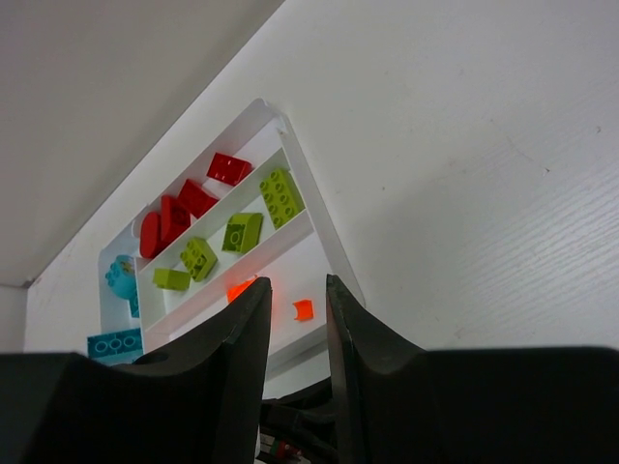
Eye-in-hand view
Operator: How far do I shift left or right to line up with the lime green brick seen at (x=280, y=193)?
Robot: Should be 2.4 centimetres to the left.
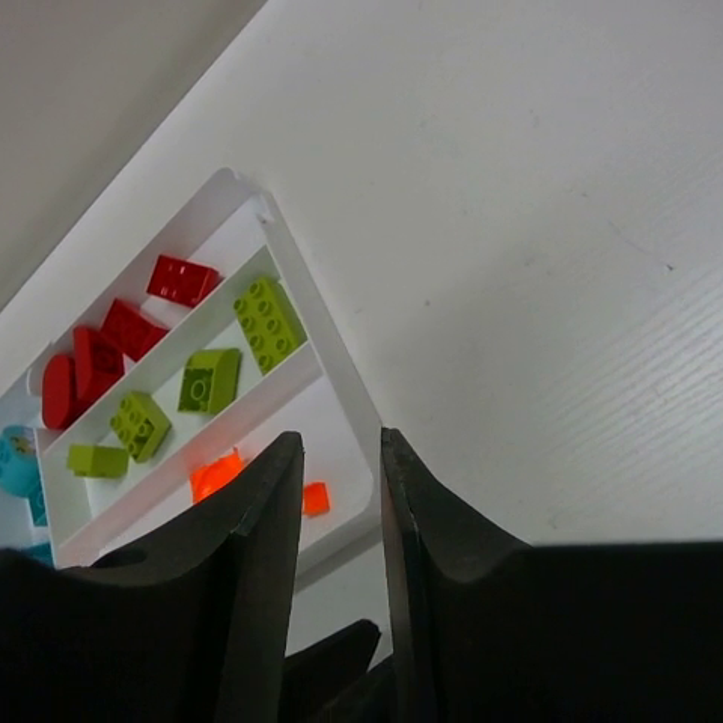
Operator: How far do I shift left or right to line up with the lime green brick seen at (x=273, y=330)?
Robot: Should be 4.8 centimetres to the left.
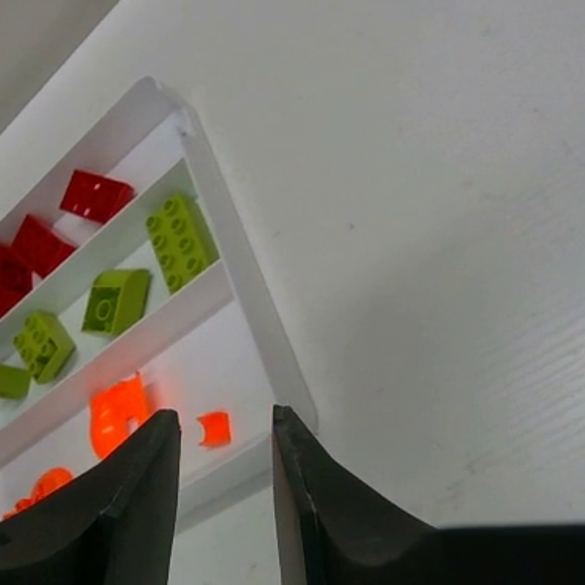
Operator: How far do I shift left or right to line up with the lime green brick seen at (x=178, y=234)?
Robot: Should be 3.4 centimetres to the left.
